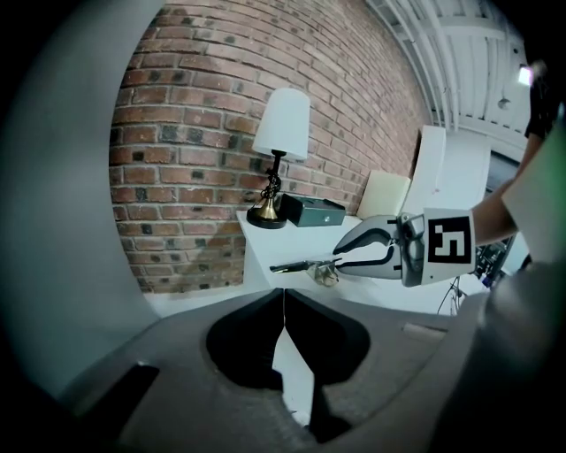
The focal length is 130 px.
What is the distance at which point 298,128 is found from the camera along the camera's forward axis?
297mm

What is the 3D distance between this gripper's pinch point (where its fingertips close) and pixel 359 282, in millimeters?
209

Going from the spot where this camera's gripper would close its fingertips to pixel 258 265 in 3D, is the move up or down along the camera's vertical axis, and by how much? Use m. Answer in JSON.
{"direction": "down", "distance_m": 0.023}

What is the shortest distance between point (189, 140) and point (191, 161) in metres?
0.06

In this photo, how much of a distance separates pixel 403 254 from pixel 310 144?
0.50 m

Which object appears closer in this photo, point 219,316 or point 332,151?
point 219,316

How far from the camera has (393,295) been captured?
21.5 cm

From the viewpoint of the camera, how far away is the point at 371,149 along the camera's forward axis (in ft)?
2.18

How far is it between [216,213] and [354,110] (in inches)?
31.01

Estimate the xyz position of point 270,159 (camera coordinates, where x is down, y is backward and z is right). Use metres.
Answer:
(-0.227, -0.437, -0.046)

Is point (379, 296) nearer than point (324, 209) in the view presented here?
Yes

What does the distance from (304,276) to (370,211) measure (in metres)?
0.74

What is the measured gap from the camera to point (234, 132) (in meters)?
0.35

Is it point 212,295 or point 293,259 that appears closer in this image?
point 293,259

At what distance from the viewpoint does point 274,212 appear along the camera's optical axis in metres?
0.42

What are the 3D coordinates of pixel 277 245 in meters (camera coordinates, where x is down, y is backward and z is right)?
(0.049, -0.311, -0.014)

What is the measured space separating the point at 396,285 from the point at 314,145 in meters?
0.55

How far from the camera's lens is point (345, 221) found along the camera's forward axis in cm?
63.0

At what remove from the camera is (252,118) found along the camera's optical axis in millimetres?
349

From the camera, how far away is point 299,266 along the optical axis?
0.820 feet

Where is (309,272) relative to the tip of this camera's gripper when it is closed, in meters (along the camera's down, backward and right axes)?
(0.036, -0.133, 0.041)

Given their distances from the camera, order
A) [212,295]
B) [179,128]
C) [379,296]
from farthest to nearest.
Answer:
[212,295] → [179,128] → [379,296]

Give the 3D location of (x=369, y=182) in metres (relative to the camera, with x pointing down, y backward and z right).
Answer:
(-0.269, -0.746, 0.547)

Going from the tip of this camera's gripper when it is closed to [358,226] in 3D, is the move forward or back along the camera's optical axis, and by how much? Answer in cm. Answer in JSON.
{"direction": "forward", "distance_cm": 9.1}

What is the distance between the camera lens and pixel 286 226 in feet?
1.39

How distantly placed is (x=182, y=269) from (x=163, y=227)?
193 millimetres

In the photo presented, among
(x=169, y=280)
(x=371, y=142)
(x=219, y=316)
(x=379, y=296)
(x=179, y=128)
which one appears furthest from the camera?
(x=371, y=142)
